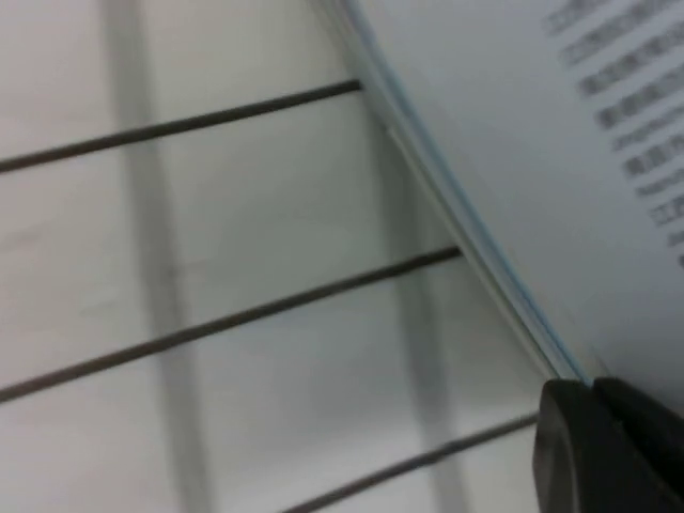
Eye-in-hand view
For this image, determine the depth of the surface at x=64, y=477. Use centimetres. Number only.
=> 14
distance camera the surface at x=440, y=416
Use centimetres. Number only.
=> 16
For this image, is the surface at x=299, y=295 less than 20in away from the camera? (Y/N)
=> Y
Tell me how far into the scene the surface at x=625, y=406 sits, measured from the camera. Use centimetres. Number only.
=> 10
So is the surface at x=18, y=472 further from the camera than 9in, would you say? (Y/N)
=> N
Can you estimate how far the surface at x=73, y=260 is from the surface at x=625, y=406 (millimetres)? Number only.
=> 117
